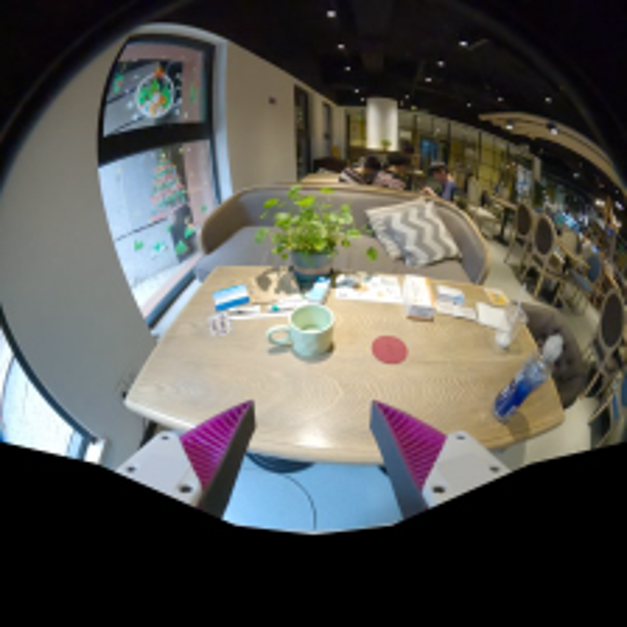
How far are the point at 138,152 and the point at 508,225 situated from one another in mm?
6166

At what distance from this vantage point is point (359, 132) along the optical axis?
514.2 centimetres

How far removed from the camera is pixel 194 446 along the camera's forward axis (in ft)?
0.29

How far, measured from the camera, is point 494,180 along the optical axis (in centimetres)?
453.1

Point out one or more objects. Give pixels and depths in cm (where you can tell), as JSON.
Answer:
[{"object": "cushioned bench", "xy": [368, 250]}, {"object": "pale wooden table", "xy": [309, 393], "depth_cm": 48.6}, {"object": "window", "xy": [149, 174]}]

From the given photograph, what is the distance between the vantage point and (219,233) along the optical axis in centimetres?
148.0

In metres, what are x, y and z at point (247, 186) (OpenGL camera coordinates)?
(-0.632, 1.183, -2.019)

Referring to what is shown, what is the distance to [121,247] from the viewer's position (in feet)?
3.09

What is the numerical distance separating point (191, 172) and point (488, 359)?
1.98m

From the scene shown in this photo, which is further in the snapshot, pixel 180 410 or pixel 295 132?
pixel 295 132

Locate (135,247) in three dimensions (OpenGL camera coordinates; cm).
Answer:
(-100.0, 35.9, -105.2)

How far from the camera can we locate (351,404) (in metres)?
0.46

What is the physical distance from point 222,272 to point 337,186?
118.0 centimetres

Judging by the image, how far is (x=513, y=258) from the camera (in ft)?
9.33

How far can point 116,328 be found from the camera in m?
0.81

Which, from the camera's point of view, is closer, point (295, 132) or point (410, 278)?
point (410, 278)

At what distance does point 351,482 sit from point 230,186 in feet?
7.17

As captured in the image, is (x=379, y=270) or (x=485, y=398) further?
(x=379, y=270)
